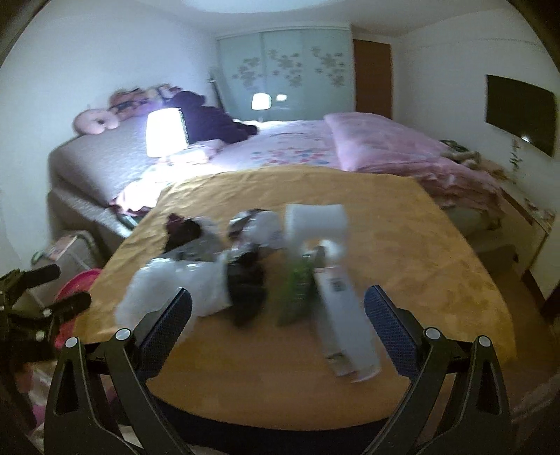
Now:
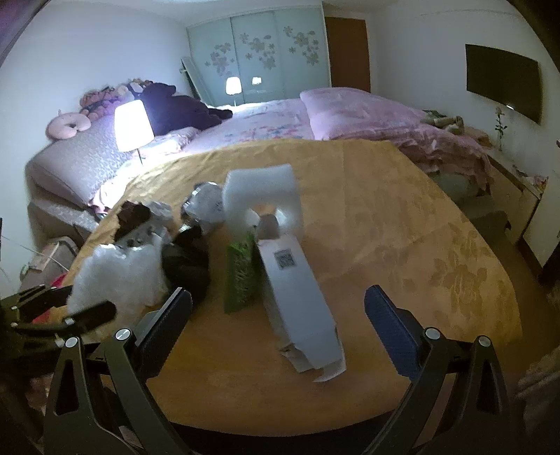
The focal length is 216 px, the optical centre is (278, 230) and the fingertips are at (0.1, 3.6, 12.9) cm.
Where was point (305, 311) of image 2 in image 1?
[353, 325]
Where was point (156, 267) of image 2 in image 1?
[217, 283]
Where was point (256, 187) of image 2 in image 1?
[314, 223]
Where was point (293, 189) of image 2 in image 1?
[345, 228]
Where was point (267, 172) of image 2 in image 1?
[323, 210]
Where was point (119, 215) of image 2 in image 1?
[168, 227]
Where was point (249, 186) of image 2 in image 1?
[308, 222]
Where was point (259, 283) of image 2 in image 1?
[310, 303]
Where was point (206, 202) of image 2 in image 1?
[266, 230]
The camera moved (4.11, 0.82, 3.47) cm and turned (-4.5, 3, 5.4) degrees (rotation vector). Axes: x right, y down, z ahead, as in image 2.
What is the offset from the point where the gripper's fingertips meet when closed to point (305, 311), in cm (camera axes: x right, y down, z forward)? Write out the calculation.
In image 1: (353, 325)
Lens distortion: too large to triangulate
Estimated depth ≈ 12.7 cm
Right of the camera ≈ 1.7 cm
Down from the camera ≈ 5.0 cm
Offset = (right, down, depth) - fingertips = (1.7, 5.0, 12.7) - (0.1, 3.6, 12.9) = (1.6, 1.4, -0.2) cm
Between the fingers? maybe
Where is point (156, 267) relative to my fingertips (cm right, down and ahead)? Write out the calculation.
In image 1: (217, 283)
Lens distortion: too large to triangulate
Estimated depth ≈ 15.5 cm
Right of the camera ≈ -9.9 cm
Down from the camera ≈ 3.0 cm
Offset = (right, down, depth) - fingertips = (-9.9, 3.0, 15.5) - (0.1, 3.6, 12.9) = (-10.0, -0.6, 2.6) cm
Between the fingers? no
